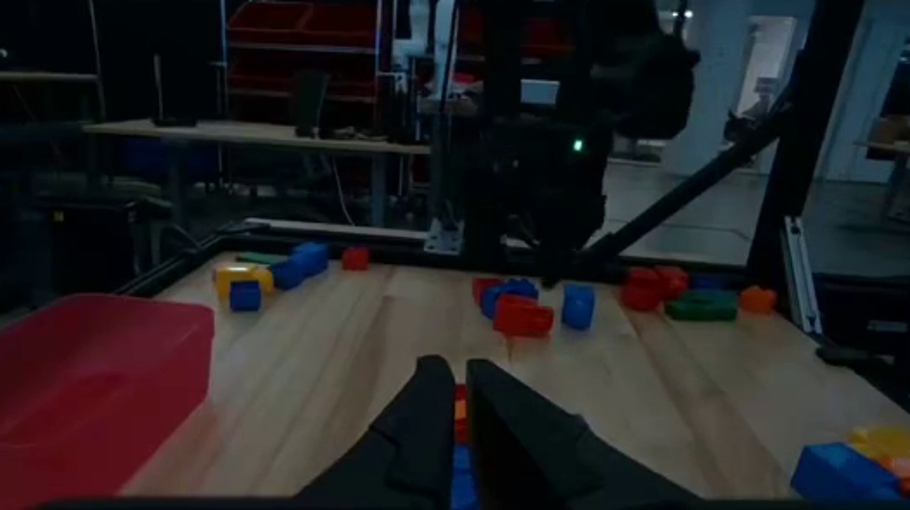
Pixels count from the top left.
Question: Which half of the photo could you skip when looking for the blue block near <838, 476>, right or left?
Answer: left

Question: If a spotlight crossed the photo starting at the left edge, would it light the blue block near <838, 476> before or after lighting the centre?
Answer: after

